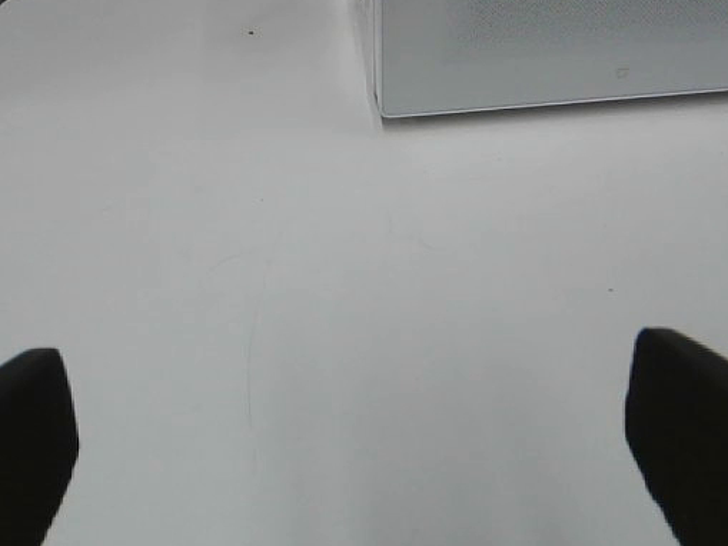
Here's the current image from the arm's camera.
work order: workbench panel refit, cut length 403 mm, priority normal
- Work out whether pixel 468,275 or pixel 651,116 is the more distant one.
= pixel 651,116
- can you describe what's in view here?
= a mostly bare, pale surface with a few faint scratches and small dark specks fills the view. a grey object with a finely textured face and a light edge sits at the top right, partly cut off. two black gripper fingers poke in from the lower left and right.
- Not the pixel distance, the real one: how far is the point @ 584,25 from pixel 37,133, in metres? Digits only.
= 0.415
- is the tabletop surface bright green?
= no, it's white or pale grey
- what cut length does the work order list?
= the work order lists a cut length of 403 mm.
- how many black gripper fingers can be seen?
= there are two black gripper fingers.
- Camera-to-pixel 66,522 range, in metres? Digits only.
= 0.360
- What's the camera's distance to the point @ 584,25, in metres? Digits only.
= 0.471
